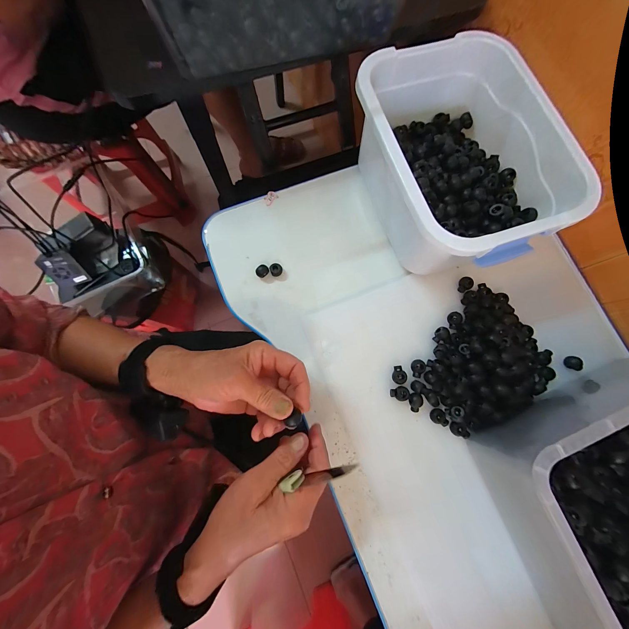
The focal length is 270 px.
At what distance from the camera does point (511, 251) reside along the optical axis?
0.971 ft

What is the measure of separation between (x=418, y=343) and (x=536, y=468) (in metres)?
0.171

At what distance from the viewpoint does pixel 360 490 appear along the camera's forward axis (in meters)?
0.321

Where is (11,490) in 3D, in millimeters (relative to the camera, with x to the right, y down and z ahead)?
(-207, 120, 183)

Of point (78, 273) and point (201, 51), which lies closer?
point (201, 51)

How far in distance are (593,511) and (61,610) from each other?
1.412 feet

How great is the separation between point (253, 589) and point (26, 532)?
108.5 cm

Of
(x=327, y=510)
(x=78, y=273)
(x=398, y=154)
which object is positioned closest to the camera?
(x=398, y=154)

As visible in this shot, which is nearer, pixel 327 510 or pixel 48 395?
pixel 48 395

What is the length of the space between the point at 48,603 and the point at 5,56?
2.618 feet

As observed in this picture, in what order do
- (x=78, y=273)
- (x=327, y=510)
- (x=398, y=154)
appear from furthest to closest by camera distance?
(x=327, y=510), (x=78, y=273), (x=398, y=154)

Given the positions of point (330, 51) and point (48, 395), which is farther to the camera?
point (330, 51)

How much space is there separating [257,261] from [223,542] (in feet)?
0.985

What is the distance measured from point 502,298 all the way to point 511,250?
3.20 inches

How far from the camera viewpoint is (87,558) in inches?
8.18

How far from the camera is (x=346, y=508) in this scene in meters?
0.316

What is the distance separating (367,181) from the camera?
39.5 cm

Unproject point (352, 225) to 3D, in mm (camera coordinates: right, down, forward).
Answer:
(55, -129, 388)

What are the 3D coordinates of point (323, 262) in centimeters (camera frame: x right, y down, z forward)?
(1.2, -7.3, 37.9)

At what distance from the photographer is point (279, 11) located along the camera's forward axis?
0.929 ft

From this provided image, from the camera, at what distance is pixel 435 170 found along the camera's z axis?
1.069 feet

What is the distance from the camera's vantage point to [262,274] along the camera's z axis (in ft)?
1.182

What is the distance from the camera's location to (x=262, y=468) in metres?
0.240
